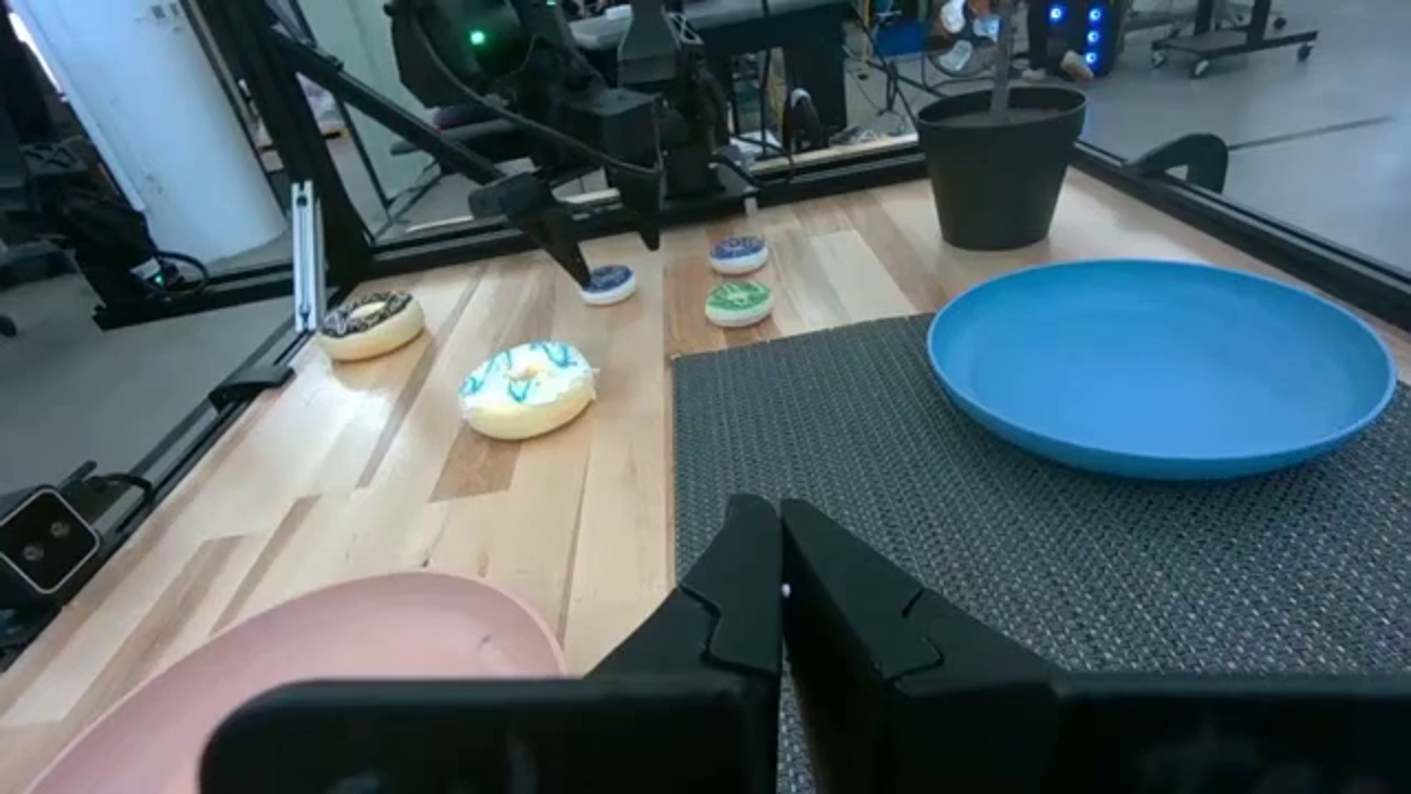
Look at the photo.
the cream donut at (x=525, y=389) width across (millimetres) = 79
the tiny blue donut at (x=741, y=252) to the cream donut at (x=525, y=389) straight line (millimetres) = 241
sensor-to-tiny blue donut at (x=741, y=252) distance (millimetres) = 590
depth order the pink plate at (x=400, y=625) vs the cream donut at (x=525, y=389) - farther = cream donut
